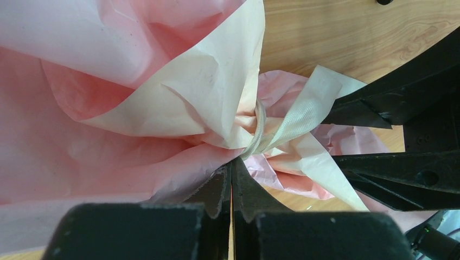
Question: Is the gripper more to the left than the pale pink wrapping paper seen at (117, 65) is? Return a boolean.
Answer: False

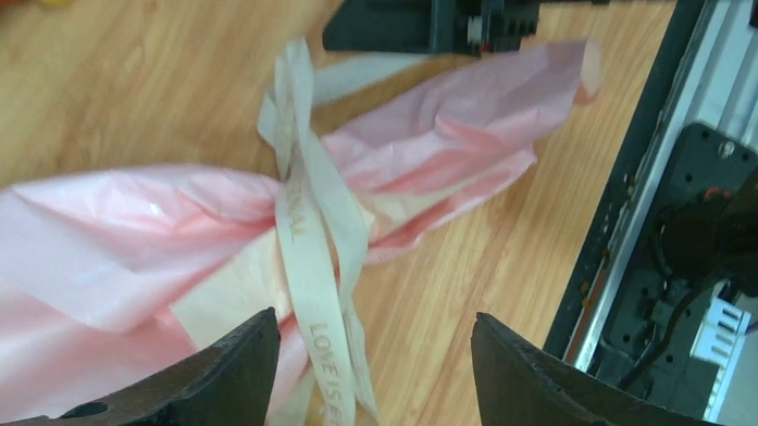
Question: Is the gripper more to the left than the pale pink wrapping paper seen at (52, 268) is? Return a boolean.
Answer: False

